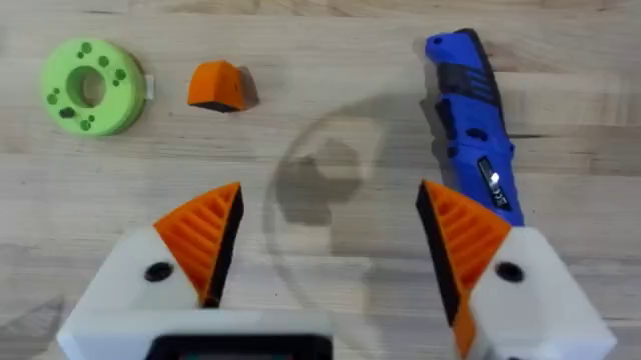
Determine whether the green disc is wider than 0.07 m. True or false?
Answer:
True
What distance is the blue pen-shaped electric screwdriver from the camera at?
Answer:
Approx. 0.302 m
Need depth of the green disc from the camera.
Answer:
Approx. 0.328 m
